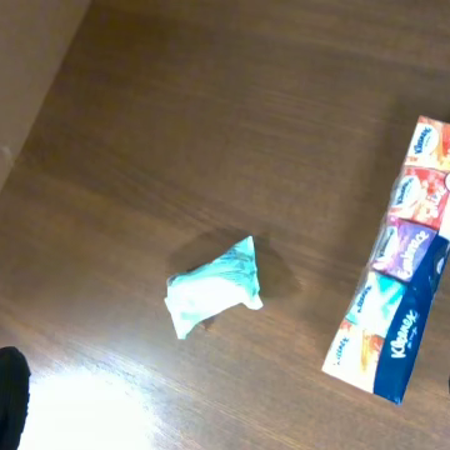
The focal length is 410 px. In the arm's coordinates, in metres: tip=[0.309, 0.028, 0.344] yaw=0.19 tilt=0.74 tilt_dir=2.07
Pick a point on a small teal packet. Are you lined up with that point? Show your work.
Small teal packet: pixel (206, 289)
Going straight down, the gripper lands at: (339, 336)
Gap right in the picture ≈ -0.140 m
Gap up in the picture ≈ 0.046 m
Picture right, in the arm's axes = (cos(yaw), sin(yaw)) = (cos(0.19), sin(0.19)) = (0.982, 0.189)
Picture up, in the arm's axes = (-sin(yaw), cos(yaw)) = (-0.189, 0.982)
Move = gap right × picture right + gap up × picture up = -0.140 × (0.982, 0.189) + 0.046 × (-0.189, 0.982) = (-0.146, 0.019) m
New position = tip + move = (0.309, 0.028) + (-0.146, 0.019) = (0.163, 0.047) m
Length of the move = √((-0.146)² + 0.019²) = 0.147 m
Lined up (within 0.02 m)? 0.147 ≥ 0.02, so no
